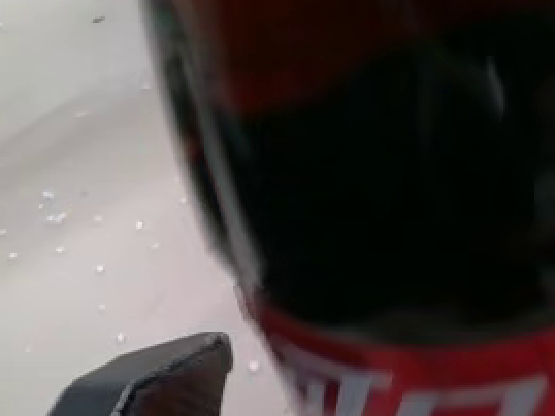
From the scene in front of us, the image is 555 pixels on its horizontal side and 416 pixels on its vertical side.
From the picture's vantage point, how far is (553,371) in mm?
65

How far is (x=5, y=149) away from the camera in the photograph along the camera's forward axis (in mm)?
355

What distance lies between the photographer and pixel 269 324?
0.08 meters

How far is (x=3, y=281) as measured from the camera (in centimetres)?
28.3

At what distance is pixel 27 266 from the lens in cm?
28.5

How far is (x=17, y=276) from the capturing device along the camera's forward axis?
0.28 m

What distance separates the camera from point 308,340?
0.246ft

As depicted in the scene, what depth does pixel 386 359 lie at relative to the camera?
0.07m

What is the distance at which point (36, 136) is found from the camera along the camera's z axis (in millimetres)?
353
